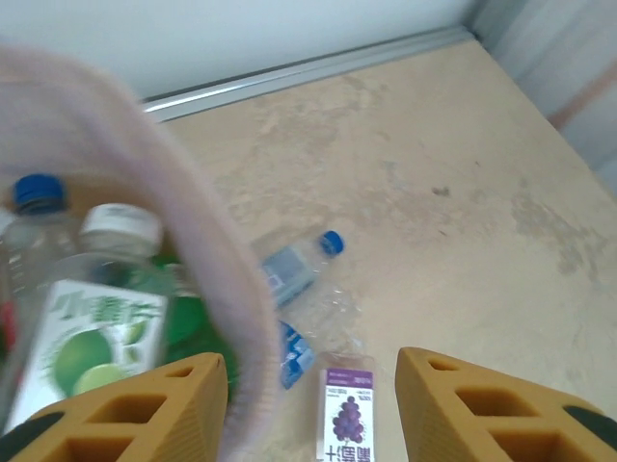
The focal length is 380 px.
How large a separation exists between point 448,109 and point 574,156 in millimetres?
254

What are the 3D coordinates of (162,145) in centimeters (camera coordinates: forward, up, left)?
(18.0, 4.0, 6.8)

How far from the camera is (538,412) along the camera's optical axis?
61 millimetres

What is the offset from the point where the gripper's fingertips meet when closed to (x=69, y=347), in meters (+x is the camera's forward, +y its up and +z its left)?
(0.081, -0.022, 0.111)

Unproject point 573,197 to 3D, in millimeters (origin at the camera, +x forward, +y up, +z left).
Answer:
(645, 53, -466)

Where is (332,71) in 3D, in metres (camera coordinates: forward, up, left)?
(0.659, 0.276, -0.048)

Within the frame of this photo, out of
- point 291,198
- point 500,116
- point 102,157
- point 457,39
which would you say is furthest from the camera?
point 457,39

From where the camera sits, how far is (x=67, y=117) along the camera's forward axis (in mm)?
216

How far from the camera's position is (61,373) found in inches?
6.74

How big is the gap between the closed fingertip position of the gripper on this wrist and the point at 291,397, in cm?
36.5

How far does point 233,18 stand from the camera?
566mm

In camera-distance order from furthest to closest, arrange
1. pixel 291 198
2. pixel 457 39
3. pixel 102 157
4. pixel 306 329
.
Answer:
pixel 457 39, pixel 291 198, pixel 306 329, pixel 102 157

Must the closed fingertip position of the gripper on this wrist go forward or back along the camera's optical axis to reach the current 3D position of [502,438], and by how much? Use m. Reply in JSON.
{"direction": "back", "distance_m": 0.036}

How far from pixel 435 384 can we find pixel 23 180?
0.291 m

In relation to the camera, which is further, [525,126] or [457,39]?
[457,39]

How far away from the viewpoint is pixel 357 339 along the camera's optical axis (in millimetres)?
465

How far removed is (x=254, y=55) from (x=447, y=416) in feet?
2.236

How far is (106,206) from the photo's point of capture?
21.5 cm

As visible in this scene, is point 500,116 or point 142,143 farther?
point 500,116

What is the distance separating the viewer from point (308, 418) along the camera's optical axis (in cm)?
41.7

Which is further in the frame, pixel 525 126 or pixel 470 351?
pixel 525 126

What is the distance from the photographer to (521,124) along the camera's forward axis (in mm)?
699

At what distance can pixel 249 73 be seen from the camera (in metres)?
0.669

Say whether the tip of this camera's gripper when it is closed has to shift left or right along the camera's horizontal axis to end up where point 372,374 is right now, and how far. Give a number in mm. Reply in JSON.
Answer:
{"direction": "right", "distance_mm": 74}

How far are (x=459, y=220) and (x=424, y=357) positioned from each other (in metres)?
0.537

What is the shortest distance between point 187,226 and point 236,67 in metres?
0.552

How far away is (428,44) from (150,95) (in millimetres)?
542
